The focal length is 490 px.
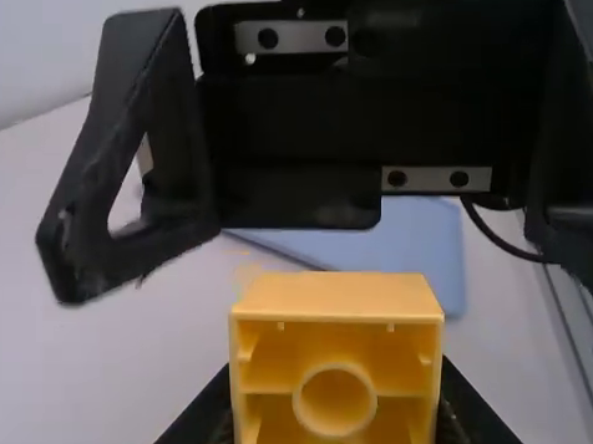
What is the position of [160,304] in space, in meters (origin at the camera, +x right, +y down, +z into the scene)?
(-0.113, 0.068, 0.415)

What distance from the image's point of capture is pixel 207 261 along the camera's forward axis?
0.478 metres

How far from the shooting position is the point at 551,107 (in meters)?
0.118

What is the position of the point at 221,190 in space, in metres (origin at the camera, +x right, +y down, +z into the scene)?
(-0.023, -0.010, 0.153)

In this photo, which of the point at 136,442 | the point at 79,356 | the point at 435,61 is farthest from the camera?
the point at 79,356

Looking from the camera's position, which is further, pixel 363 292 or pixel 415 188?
pixel 415 188

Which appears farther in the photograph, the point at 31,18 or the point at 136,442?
the point at 31,18

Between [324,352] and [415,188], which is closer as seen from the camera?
[324,352]

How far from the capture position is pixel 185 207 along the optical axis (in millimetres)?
131

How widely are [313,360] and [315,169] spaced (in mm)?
78

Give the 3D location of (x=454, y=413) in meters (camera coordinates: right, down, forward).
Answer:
(0.022, 0.027, 0.068)

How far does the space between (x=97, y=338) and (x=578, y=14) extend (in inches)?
14.33

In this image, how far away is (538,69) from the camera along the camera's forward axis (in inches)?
4.83

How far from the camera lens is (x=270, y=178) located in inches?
5.93

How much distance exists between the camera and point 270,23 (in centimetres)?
14.2

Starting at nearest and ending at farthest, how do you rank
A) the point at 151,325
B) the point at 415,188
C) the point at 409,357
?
the point at 409,357 < the point at 415,188 < the point at 151,325

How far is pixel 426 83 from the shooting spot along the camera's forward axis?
135 millimetres

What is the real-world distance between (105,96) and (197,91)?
1.66 inches

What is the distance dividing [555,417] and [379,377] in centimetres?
44.5

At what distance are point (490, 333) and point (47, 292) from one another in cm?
42.0

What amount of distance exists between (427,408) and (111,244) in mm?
61

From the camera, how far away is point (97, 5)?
0.679 metres

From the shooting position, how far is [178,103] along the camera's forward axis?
0.403 feet
